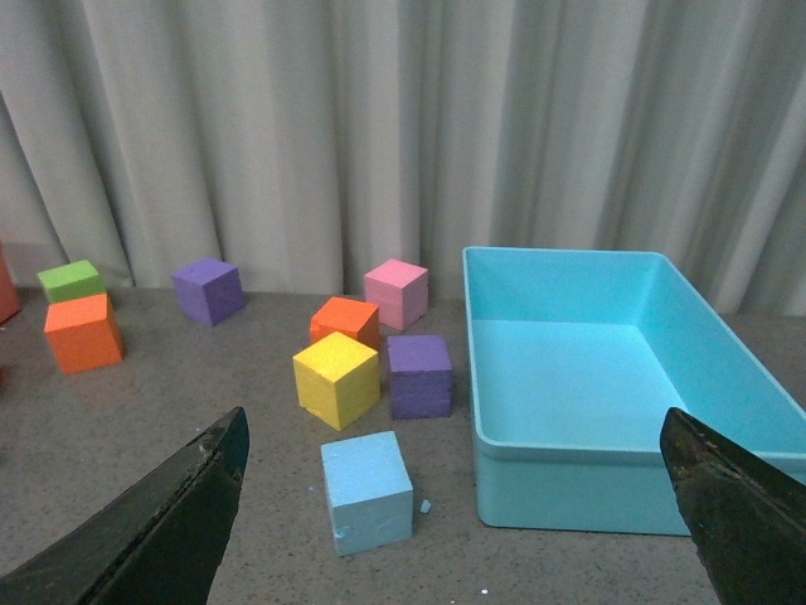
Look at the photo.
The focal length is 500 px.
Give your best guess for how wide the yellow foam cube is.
Looks like 9.1cm.
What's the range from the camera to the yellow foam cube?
It's about 45.2cm away.
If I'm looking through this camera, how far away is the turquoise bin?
The turquoise bin sits about 56.9cm away.
